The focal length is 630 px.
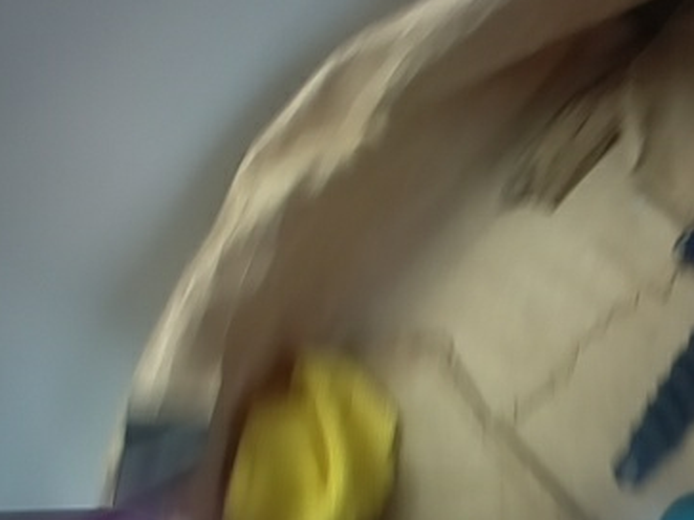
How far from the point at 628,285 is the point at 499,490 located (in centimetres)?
8.6

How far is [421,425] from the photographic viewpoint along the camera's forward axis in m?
0.23

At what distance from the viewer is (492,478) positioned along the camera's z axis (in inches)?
8.62

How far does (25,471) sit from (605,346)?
257 millimetres

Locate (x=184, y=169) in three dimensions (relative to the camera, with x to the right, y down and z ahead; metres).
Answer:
(-0.069, -0.039, 0.276)

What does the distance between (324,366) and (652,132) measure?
0.477 feet

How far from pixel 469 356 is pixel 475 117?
0.09m

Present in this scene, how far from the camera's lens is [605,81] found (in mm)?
222

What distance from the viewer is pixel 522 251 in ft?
0.76

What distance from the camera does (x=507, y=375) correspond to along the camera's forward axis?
0.737 feet

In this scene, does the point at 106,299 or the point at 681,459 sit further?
the point at 106,299

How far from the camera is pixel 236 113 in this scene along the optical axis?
0.897ft

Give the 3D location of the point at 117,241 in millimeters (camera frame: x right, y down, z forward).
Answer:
(-99, -8, 277)

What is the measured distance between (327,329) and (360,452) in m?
0.05

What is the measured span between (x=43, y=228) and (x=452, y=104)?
0.18 m

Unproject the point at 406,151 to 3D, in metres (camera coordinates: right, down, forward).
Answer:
(0.020, -0.037, 0.222)

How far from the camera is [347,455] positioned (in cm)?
22.2

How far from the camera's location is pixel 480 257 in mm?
235

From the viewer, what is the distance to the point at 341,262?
0.23 metres
